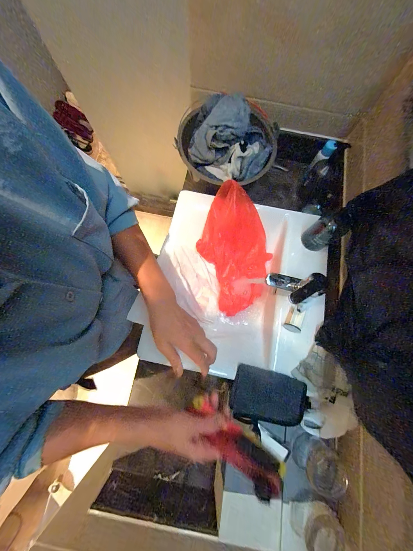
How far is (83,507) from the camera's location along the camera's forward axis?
387 mm

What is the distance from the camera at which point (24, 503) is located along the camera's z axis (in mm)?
758

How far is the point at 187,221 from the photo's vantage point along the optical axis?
49.0 cm

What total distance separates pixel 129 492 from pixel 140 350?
30.9 centimetres

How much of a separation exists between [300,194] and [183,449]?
2.278 feet

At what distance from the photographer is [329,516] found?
33.9 centimetres

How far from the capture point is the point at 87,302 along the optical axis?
25.9 cm

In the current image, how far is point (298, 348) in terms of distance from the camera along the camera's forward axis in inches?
17.27

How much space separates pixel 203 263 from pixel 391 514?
547mm

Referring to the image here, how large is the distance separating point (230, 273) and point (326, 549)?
1.679 ft

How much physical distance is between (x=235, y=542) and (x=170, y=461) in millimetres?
202

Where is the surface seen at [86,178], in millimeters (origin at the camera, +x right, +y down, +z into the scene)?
(-152, -123, 249)

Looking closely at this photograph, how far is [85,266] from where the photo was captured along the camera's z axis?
0.245 meters

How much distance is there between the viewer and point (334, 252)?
1.388 ft

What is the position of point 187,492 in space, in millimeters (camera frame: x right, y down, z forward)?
(-43, 496, 449)

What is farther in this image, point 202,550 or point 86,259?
point 202,550

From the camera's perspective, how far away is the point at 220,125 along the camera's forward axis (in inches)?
17.12

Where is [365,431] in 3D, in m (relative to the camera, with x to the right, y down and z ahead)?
(0.292, 0.288, 0.361)

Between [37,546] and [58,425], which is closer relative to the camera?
[58,425]

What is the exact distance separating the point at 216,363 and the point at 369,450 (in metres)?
0.303

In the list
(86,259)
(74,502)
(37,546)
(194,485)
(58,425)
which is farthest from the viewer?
(194,485)

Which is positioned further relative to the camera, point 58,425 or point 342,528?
point 342,528

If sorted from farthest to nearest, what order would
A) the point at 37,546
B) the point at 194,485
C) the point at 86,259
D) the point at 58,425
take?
the point at 194,485 → the point at 37,546 → the point at 58,425 → the point at 86,259
